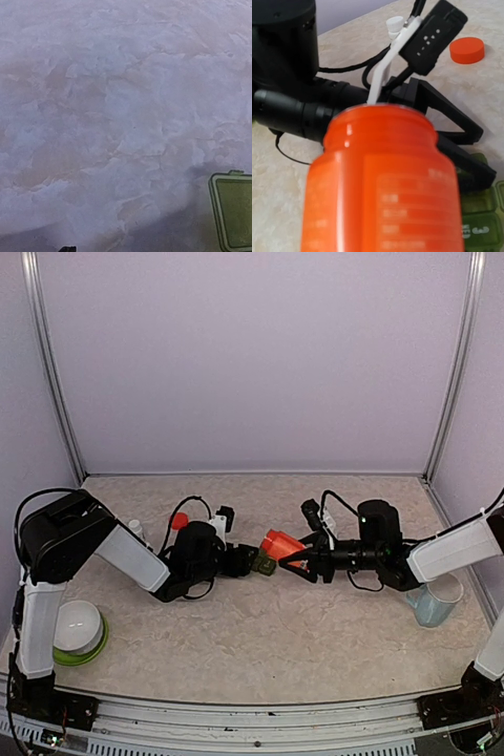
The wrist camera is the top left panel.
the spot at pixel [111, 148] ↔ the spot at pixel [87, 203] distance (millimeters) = 33
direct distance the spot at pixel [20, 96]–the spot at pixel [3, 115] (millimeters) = 16
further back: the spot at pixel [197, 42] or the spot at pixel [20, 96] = spot at pixel [197, 42]
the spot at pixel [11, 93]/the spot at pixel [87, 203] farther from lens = spot at pixel [11, 93]
